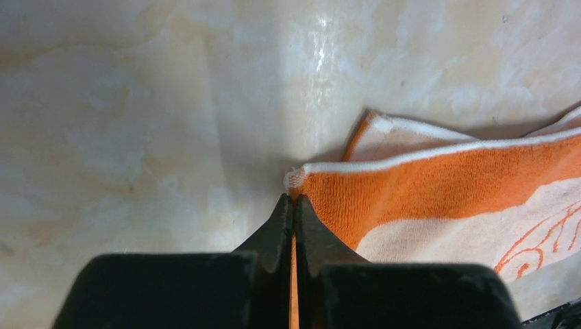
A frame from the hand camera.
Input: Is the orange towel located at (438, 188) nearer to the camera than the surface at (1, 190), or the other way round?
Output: The surface at (1, 190)
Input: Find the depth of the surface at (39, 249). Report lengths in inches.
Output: Approx. 5.1 in
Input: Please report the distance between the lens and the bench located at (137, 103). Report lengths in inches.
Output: Approx. 4.4 in
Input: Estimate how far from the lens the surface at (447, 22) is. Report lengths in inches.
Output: Approx. 5.5 in
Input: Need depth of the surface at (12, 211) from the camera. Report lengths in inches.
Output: Approx. 4.6 in
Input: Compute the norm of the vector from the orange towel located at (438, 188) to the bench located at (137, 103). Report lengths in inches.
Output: Approx. 6.7 in
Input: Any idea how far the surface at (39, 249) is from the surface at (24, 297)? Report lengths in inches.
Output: Approx. 1.2 in
